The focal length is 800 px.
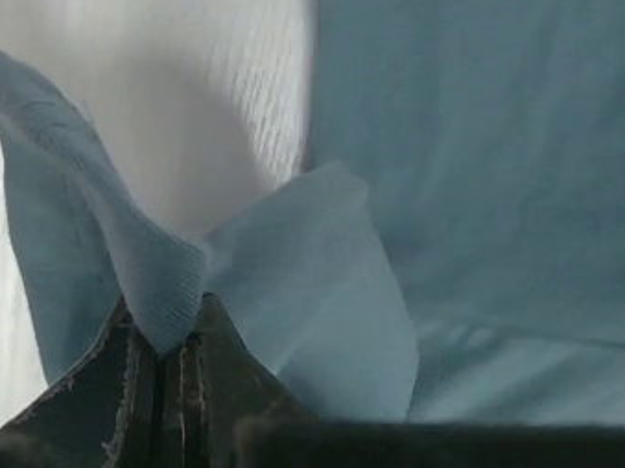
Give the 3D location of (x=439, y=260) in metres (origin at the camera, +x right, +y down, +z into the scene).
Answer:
(0.046, 0.010, 0.309)

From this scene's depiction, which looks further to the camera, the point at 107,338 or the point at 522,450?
the point at 107,338

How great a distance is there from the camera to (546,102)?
0.309 m

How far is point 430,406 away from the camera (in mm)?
316

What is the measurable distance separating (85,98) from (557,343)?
8.12 inches

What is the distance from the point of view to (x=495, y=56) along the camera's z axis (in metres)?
0.296

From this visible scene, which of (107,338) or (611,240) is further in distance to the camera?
(611,240)

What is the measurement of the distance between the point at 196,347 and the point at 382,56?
0.636 ft

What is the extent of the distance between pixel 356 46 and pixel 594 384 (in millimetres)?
170

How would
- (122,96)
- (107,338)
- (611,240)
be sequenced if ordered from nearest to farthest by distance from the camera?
(107,338) < (122,96) < (611,240)

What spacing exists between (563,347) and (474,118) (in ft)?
0.329

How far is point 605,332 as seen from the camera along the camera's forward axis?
0.336m

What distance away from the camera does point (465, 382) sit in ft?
1.050

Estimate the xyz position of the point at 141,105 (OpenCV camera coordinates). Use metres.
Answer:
(-0.056, -0.042, 0.253)

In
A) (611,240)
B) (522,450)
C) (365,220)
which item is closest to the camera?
(522,450)

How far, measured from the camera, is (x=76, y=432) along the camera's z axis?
7.6 cm

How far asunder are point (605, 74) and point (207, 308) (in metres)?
0.236

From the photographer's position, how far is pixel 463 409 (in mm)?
322

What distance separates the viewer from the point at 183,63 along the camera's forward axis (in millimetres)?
254

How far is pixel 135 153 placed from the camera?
259 mm

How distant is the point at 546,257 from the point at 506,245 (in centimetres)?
1.7

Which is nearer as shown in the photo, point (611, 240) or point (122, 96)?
point (122, 96)

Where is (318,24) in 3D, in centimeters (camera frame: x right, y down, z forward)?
(0.1, -7.0, 26.8)
